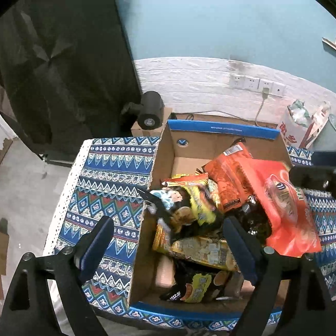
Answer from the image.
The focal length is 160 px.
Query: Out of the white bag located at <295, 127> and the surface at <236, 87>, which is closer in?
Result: white bag located at <295, 127>
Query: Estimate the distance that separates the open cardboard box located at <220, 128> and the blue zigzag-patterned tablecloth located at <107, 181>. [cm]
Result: 26.7
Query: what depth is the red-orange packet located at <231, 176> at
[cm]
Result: 21.5
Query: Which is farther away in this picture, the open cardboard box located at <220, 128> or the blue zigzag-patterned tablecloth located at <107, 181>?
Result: blue zigzag-patterned tablecloth
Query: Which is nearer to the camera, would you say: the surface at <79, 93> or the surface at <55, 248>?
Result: surface at <55, 248>
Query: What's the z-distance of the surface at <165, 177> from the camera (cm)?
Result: 28.2
